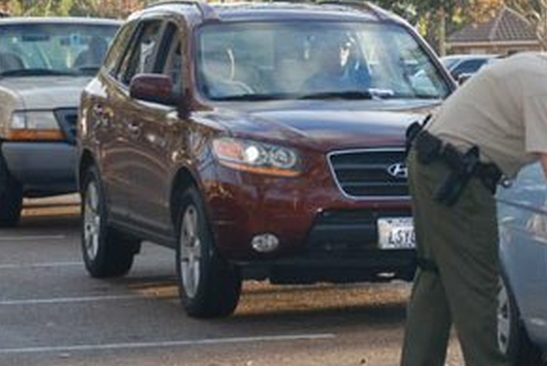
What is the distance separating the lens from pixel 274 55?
14.5 meters

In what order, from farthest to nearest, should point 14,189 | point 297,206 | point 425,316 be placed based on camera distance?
point 14,189 > point 297,206 > point 425,316

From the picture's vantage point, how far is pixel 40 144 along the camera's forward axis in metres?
19.7

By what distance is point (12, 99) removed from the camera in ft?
65.2

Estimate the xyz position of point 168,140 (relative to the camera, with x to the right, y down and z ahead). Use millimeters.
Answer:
(-629, -256, 14082)

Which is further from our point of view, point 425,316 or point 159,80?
point 159,80

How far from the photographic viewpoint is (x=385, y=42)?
48.6 feet

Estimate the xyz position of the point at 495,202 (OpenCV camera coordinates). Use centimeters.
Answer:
(92, 8, 963)

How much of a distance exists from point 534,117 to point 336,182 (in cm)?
391

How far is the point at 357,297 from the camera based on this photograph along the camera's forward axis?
15.0 meters

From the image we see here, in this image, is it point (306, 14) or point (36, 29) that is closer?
point (306, 14)

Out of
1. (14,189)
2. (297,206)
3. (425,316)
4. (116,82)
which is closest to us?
(425,316)

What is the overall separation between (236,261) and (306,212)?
49 cm

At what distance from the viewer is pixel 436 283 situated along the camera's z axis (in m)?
9.82

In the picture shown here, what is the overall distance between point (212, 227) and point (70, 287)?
2682 mm

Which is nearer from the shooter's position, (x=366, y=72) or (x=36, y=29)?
(x=366, y=72)

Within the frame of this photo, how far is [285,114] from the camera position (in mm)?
13551

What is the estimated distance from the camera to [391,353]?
1206 cm

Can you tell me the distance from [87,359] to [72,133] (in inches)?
309

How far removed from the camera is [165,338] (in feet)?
42.2

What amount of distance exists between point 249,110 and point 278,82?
61 centimetres

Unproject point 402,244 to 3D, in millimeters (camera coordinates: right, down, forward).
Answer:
(721, 342, 13017)

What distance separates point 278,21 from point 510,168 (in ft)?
17.6
